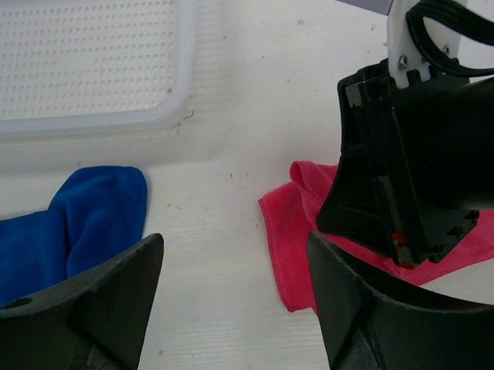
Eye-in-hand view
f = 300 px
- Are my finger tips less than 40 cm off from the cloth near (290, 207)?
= Yes
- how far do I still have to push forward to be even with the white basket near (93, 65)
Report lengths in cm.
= 28.8
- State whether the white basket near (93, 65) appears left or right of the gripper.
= left
